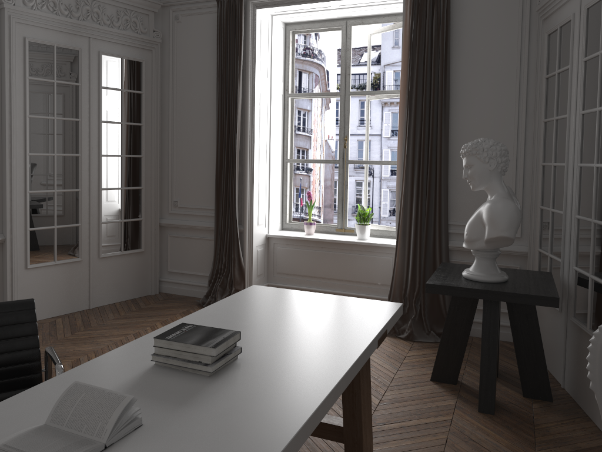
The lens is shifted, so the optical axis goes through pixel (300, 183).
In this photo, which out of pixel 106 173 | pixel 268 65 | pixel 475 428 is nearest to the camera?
pixel 475 428

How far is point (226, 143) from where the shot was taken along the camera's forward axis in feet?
17.4

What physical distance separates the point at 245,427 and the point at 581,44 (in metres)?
3.15

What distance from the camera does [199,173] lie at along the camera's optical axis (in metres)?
5.56

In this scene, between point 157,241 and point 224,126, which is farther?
point 157,241

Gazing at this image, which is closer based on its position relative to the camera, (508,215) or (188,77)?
(508,215)

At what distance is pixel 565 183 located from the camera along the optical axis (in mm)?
3536

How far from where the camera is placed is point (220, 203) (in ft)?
17.6

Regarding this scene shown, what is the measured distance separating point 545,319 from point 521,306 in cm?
71

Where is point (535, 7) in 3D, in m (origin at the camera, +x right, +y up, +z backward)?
(1.92, 1.44, -4.25)

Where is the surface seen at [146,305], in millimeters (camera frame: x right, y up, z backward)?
(-1565, -1230, -5270)

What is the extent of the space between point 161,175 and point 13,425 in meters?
4.42

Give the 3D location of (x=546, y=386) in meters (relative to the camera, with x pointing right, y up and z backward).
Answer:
(1.56, -1.29, -3.30)

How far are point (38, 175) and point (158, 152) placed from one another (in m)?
1.29

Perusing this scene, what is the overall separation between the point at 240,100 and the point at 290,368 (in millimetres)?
3679

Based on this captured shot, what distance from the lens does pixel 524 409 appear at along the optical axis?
319cm

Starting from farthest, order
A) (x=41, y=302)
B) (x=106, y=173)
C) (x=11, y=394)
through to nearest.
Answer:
(x=106, y=173) > (x=41, y=302) > (x=11, y=394)

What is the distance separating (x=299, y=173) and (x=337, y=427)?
6339 mm

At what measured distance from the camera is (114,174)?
5.25 metres

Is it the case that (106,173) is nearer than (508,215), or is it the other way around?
(508,215)

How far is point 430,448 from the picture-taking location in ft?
8.98

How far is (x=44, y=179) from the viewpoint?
470 centimetres

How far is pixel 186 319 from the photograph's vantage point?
95.7 inches
